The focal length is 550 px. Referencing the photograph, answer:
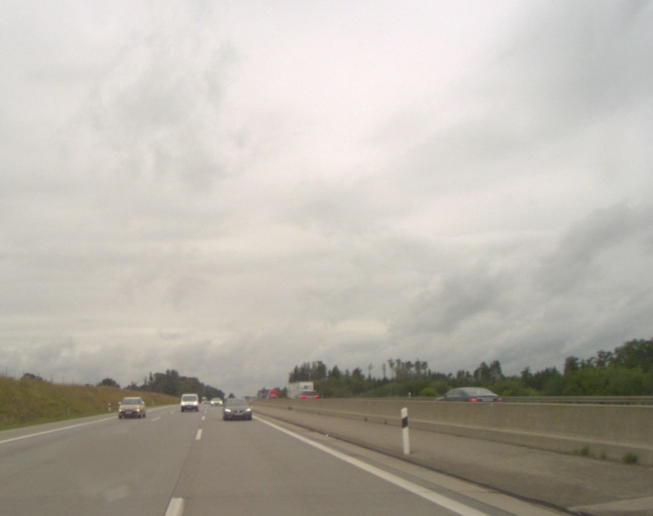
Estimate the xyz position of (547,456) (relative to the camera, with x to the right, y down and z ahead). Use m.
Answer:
(4.12, 3.84, 11.09)

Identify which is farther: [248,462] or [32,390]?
[32,390]

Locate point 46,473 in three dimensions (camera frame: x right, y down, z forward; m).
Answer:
(-6.17, 4.56, 10.43)

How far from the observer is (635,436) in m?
9.43

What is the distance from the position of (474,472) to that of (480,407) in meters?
3.94

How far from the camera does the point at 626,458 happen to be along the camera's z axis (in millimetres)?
9457

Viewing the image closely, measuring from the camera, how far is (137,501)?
301 inches

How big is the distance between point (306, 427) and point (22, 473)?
16.5 meters

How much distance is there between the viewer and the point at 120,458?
43.5ft

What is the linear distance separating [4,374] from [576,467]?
46.6 metres

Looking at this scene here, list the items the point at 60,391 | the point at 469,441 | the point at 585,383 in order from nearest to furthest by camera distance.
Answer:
the point at 469,441 → the point at 60,391 → the point at 585,383

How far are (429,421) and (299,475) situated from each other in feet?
24.6

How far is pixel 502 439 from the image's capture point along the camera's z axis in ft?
42.5

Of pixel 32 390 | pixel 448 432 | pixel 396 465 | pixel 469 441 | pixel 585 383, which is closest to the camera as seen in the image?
pixel 396 465

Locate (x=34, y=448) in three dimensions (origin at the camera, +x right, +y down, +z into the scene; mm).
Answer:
(-9598, 5963, 15606)

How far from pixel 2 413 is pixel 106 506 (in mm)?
33472

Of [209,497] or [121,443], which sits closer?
[209,497]

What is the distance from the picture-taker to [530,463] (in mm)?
10795

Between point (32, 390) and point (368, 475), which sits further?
point (32, 390)

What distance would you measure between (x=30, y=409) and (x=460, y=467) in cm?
3979

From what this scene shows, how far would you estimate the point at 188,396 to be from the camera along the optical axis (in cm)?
5623

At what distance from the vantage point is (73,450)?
49.0 feet

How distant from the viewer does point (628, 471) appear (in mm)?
9185
